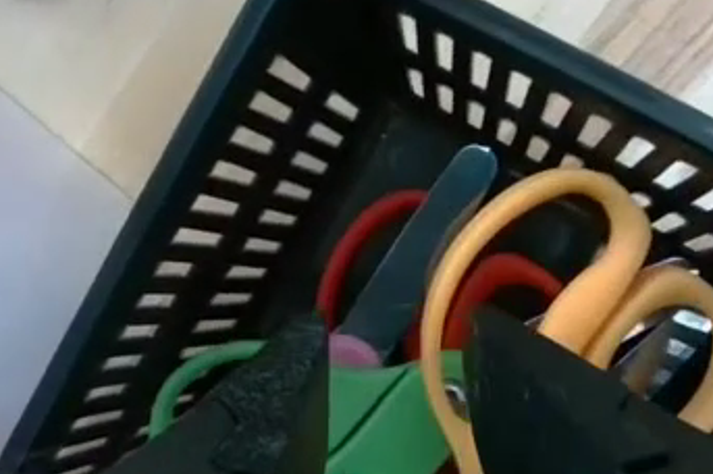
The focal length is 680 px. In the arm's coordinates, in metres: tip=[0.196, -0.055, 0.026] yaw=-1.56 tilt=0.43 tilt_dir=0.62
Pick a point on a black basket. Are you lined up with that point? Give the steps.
Black basket: pixel (269, 127)
Where the gripper would land: (410, 319)
Gap right in the image: about -0.022 m
Gap up in the image: about 0.034 m
Image right, in the arm's axes = (cos(yaw), sin(yaw)) = (cos(-1.56), sin(-1.56)) = (0.011, -1.000)
Image up, in the arm's axes = (-sin(yaw), cos(yaw)) = (1.000, 0.011)
Move = gap right * image right + gap up * image up = -0.022 * (0.011, -1.000) + 0.034 * (1.000, 0.011) = (0.034, 0.022) m
New position = tip + move = (0.196, -0.055) + (0.034, 0.022) = (0.230, -0.033) m
Distance to move = sqrt(0.034^2 + 0.022^2) = 0.040 m
Lined up (within 0.02 m)? 0.040 >= 0.02, so no
